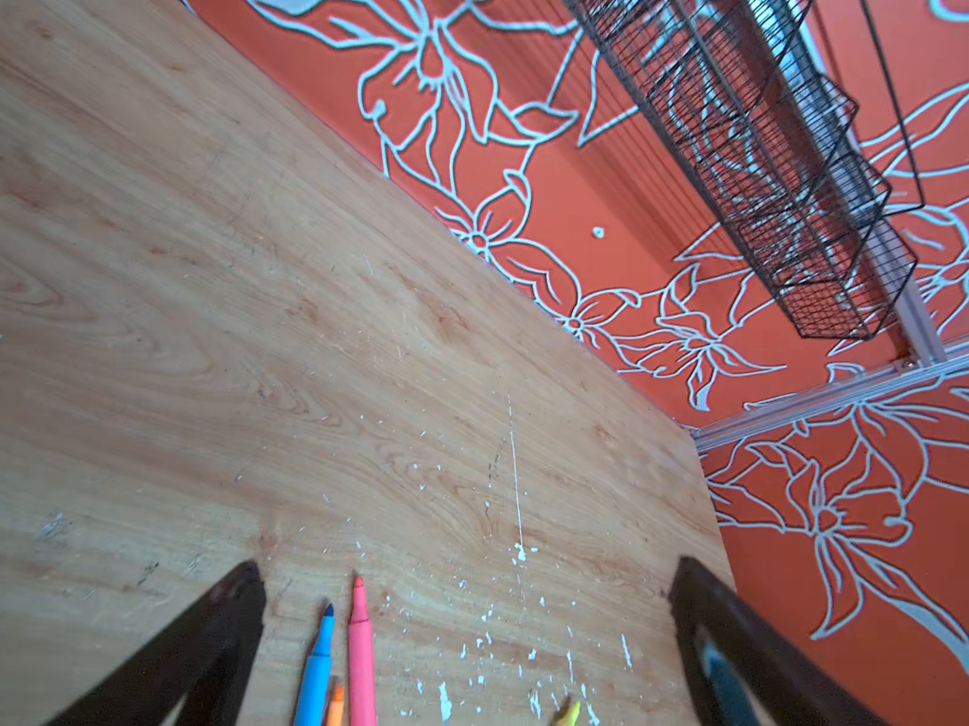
How should I move, left or right, to get my gripper in line with the pink pen? Tell me briefly.
Left, I think.
From what the wrist cam shows, up or down to be dead-on the pink pen? Tell me briefly.
Needs to go down.
Along the approach vector, what's the offset from the TCP to the pink pen? A rough figure will do. Tell me briefly.
About 9 cm, forward only.
